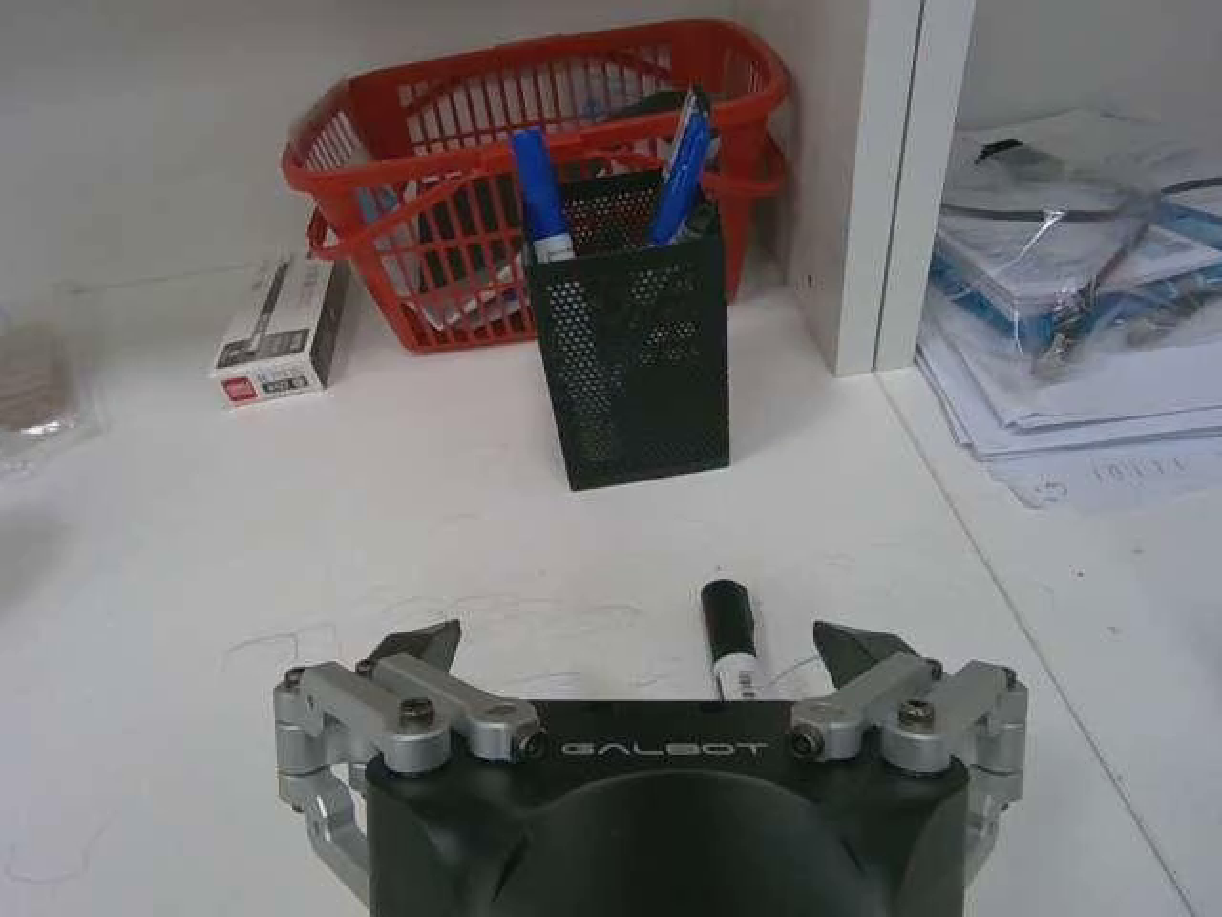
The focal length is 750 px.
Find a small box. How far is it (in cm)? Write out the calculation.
Location: (277, 348)
Opposite edges: (232, 323), (335, 344)
Apparent span = √((335 − 232)² + (344 − 323)²) = 105 px
Real span ≈ 6.3 cm
Distance = focal length × real span / apparent span = 750 × 6.3 / 105 = 45.0 cm
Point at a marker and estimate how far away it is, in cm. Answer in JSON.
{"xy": [722, 600], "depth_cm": 26.2}
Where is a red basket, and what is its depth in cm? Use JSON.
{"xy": [447, 180], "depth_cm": 33.4}
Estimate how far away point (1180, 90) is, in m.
0.521
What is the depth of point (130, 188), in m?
0.511
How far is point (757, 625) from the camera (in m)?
0.268
